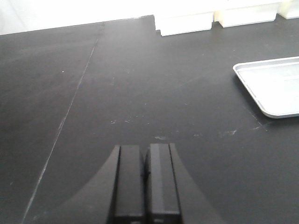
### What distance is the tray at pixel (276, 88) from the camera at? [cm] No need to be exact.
About 35 cm.

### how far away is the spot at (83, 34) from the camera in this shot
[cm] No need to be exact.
The depth is 70 cm.

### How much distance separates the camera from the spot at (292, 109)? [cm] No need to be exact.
Approximately 31 cm.

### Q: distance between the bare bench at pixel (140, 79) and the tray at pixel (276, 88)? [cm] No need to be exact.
Close to 22 cm.

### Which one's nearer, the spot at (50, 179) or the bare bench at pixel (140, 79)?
Should be the spot at (50, 179).

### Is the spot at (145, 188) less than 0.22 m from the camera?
yes

